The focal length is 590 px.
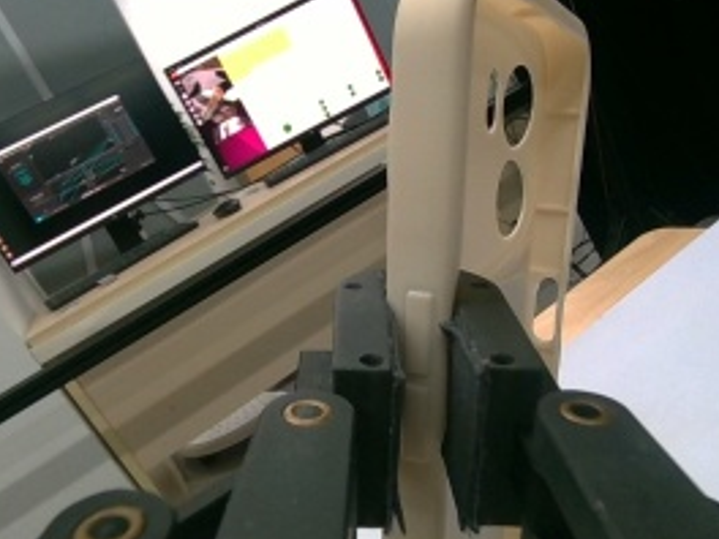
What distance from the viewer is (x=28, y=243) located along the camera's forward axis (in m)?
1.594

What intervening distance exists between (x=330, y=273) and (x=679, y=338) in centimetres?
114.1

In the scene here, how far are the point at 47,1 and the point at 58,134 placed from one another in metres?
0.506

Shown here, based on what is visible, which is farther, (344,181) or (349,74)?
(349,74)

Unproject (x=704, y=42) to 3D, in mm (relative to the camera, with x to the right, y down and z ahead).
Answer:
(775, -511, 1340)

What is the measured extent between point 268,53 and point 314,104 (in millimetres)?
198

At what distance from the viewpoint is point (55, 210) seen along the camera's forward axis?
5.291ft

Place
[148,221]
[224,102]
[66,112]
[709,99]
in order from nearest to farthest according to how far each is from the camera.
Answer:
1. [709,99]
2. [66,112]
3. [224,102]
4. [148,221]

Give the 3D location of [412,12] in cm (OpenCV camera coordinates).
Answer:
(0.7, -3.3, 7.8)

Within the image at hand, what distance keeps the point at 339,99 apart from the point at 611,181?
0.827m

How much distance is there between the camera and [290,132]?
1.806 metres

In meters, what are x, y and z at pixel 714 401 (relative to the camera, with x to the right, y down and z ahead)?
(0.230, 0.086, 0.381)

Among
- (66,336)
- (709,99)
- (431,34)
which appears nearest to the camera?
(431,34)

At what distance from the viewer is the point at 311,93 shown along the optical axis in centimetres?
179.7

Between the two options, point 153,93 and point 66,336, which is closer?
point 66,336

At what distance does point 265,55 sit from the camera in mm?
1740

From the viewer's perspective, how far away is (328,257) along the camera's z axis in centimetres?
153.3

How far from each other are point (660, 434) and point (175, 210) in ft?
6.216

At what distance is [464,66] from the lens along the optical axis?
3.05 inches

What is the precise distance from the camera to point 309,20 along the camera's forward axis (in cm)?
174.9

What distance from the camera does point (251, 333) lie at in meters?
1.480

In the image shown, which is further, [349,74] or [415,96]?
[349,74]

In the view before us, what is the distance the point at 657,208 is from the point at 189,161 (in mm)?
1285
